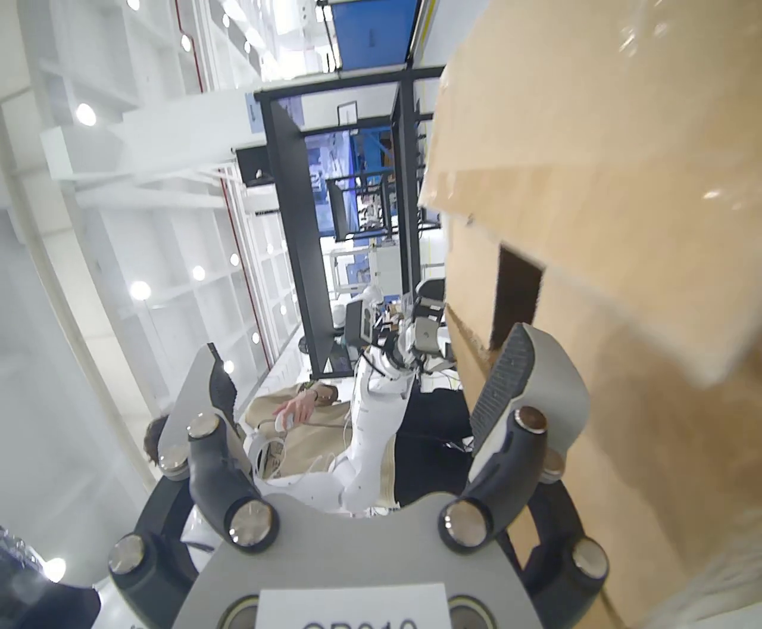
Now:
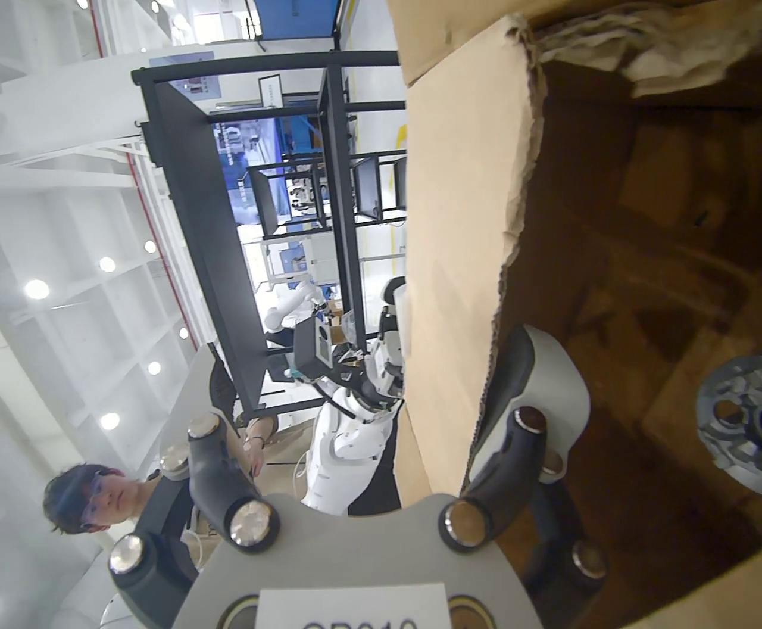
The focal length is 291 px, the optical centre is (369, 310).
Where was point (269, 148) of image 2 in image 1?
[344, 167]
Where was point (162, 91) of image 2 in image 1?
[274, 107]
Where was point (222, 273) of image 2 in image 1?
[306, 254]
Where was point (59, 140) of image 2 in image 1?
[168, 165]
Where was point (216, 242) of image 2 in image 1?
[303, 229]
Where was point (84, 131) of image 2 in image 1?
[188, 158]
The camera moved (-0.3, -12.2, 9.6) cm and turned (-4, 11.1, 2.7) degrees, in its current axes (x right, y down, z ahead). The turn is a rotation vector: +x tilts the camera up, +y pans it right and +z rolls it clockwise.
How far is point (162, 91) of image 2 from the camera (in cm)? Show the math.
In image 1: (274, 107)
Lens distortion: too large to triangulate
Estimated depth ≈ 51.9 cm
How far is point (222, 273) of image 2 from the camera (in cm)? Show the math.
In image 1: (306, 254)
Lens distortion: small
Without the rotation = (306, 254) rotated by (4, -11.1, -2.7) degrees = (239, 233)
Shift in y = 233 − 273 = -40 px
Pixels from centre = 233 − 310 = -77 px
Depth = (focal length × move down − pixels from centre × move ahead) / shift = (291 × (-12.2) − (-77) × 9.6) / (-40) = (-3550.2 − (-739.2)) / (-40) = -2811 / (-40) = 70.3 cm
